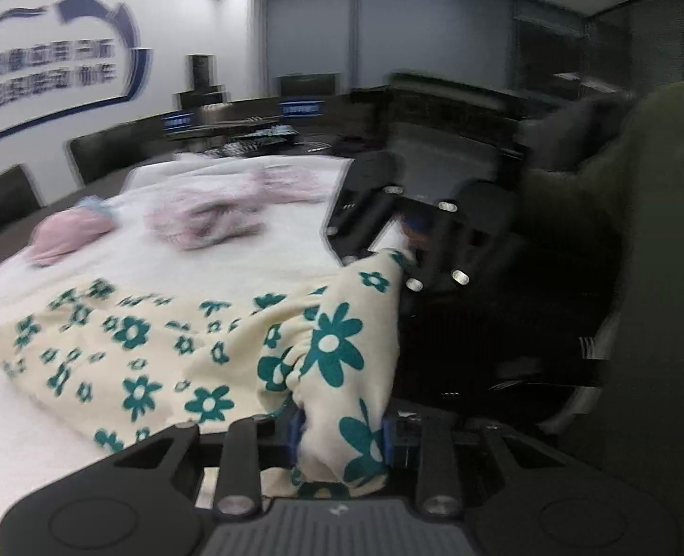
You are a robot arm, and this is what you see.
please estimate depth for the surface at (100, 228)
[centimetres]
49.6

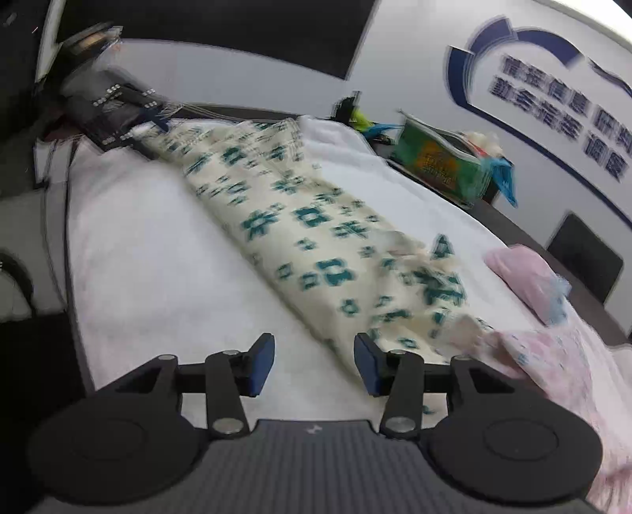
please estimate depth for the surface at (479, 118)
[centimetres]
212.4

